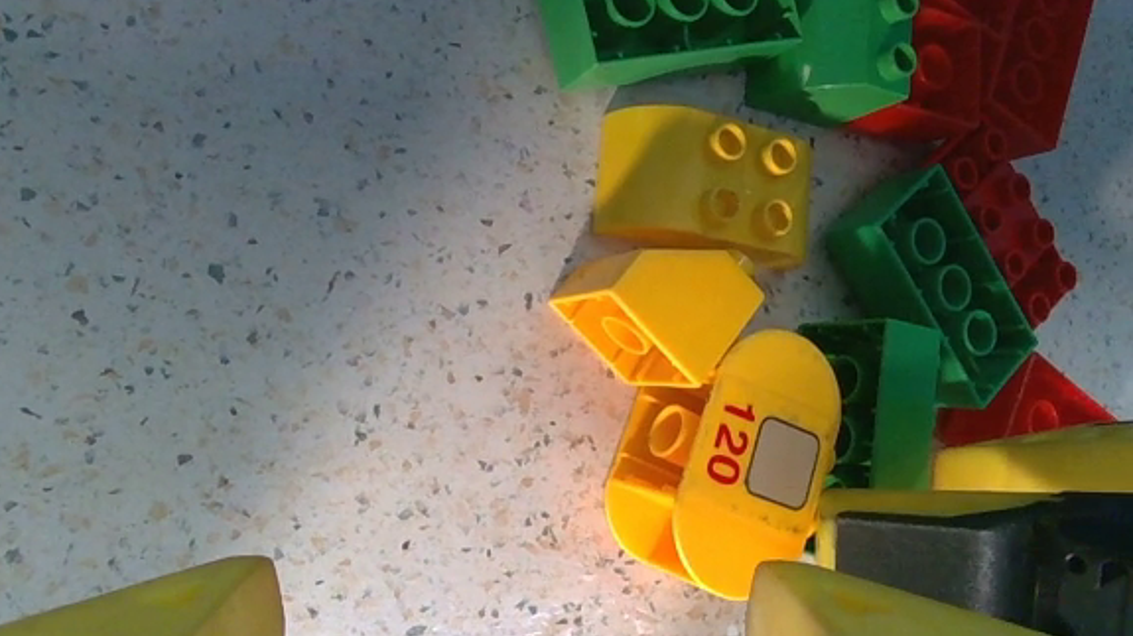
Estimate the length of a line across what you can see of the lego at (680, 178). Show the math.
Real size ≈ 5.8 cm
Edges: (597, 164), (809, 200)
Size in pixels = √((809 − 597)² + (200 − 164)²) = 215 px
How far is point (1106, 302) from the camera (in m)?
0.272
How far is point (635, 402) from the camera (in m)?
0.199
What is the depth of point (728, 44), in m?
0.190
